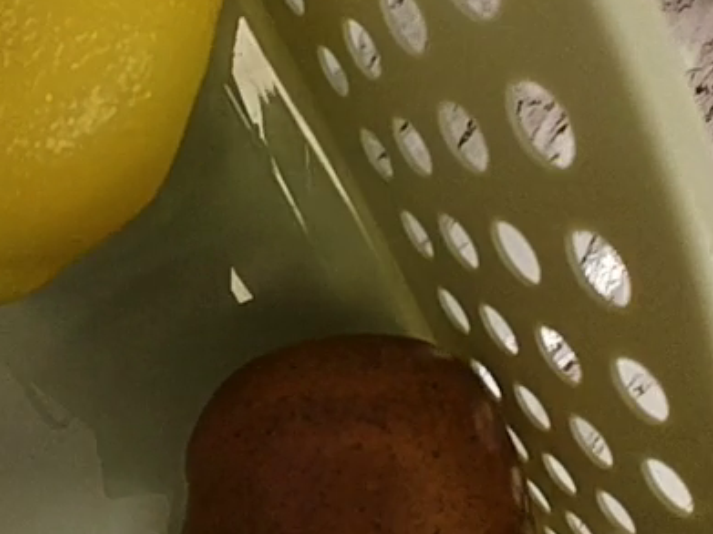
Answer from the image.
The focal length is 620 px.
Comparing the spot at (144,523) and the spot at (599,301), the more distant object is the spot at (144,523).
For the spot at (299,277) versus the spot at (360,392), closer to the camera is the spot at (360,392).
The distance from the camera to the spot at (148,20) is 0.06 m.
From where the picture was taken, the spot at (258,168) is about 0.11 m away.
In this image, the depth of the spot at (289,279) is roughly 0.12 m.
